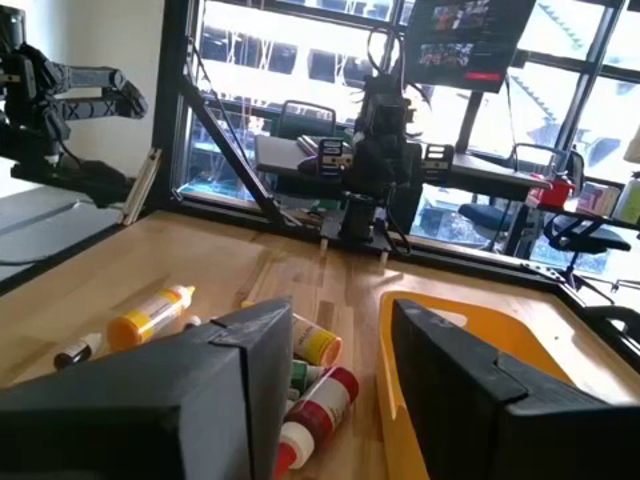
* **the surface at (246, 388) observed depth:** 6.5cm
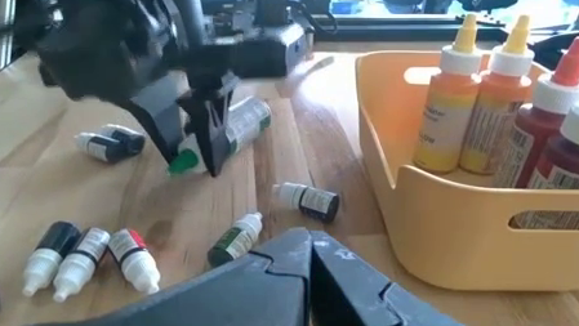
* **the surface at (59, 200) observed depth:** 29.7cm
